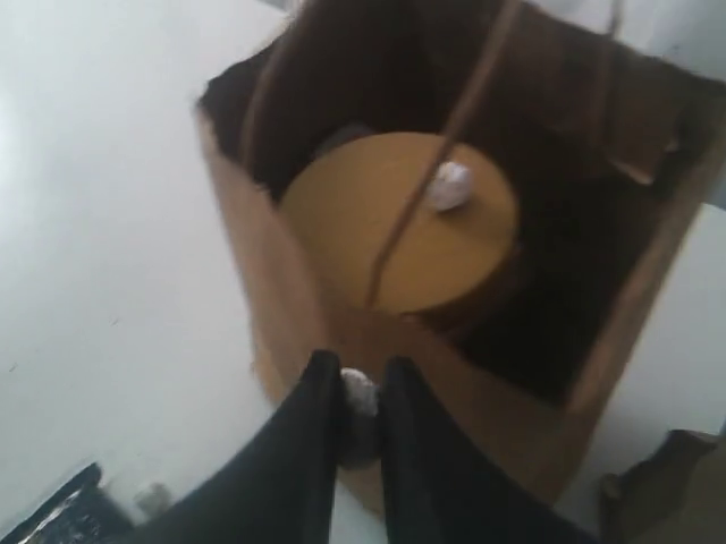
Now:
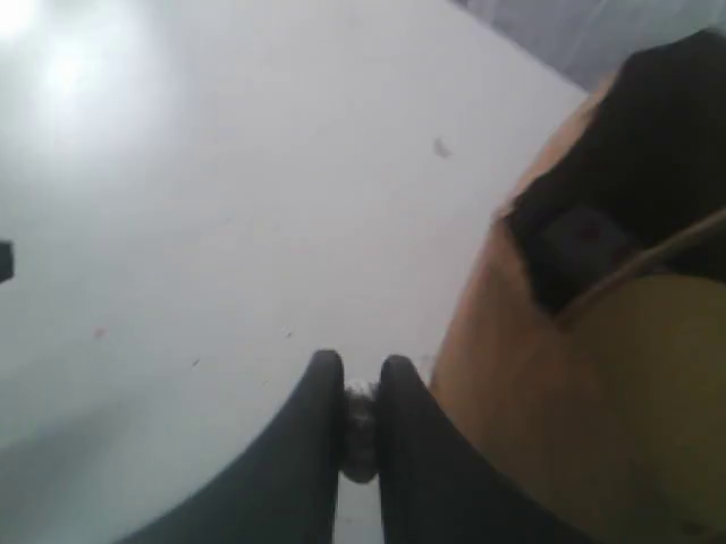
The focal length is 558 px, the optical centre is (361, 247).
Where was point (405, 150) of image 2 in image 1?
hidden
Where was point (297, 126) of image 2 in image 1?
[106, 140]
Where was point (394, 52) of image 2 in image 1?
[202, 61]
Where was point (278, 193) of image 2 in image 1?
[90, 206]
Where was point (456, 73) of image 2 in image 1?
hidden
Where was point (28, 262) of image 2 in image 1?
out of view
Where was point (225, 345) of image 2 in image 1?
[41, 361]
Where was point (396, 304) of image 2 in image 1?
[221, 286]
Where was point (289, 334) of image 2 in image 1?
[111, 337]
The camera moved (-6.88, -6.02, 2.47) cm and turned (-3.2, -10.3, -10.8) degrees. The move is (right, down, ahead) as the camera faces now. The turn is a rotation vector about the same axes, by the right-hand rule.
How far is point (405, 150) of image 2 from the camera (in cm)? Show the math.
In image 1: hidden, so can't triangulate
Estimated depth ≈ 63.6 cm
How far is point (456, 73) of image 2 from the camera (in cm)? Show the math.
In image 1: hidden, so can't triangulate
Estimated depth ≈ 73.1 cm
